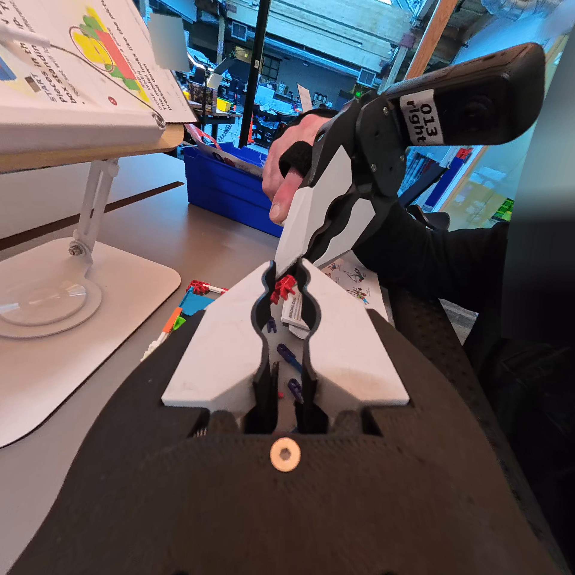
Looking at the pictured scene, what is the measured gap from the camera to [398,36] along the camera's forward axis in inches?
196.44

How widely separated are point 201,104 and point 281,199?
310.2cm

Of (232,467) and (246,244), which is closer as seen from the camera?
(232,467)

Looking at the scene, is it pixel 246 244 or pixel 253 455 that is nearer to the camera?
pixel 253 455

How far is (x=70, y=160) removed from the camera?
166 millimetres

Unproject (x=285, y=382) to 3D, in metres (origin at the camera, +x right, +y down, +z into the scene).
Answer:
(-0.002, 0.099, 0.251)

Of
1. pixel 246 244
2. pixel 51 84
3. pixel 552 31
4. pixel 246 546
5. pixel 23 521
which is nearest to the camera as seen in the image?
pixel 246 546

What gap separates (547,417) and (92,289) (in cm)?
51.0

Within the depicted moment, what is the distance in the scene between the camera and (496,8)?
9.320 feet

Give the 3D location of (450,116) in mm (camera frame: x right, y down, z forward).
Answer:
(106, -111, 157)

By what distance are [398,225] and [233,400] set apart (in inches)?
15.17

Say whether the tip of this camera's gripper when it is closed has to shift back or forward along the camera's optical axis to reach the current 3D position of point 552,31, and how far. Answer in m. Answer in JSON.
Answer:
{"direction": "forward", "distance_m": 2.517}

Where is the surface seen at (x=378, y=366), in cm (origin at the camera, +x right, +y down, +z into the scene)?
(2.7, 2.3, 7.2)

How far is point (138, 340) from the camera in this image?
24.0 cm

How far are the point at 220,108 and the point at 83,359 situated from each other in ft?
12.51

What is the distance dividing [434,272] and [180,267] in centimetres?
40.7

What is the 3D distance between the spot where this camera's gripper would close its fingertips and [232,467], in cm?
11.7

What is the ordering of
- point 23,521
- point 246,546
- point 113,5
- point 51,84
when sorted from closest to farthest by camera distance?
point 246,546 < point 23,521 < point 51,84 < point 113,5

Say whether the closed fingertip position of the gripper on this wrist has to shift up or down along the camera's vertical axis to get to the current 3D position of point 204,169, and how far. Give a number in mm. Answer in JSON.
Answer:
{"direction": "up", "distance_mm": 203}

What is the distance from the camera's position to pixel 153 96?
237 millimetres

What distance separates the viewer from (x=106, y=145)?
18.1 cm

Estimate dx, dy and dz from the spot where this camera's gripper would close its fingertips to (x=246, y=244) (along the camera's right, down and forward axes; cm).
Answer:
(-7.4, -6.3, 29.0)

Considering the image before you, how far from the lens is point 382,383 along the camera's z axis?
6.7 cm

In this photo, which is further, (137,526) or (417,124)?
(417,124)

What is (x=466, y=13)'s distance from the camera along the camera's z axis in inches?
165.35

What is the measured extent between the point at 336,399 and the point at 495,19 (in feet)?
21.00

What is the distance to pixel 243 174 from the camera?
0.43 metres
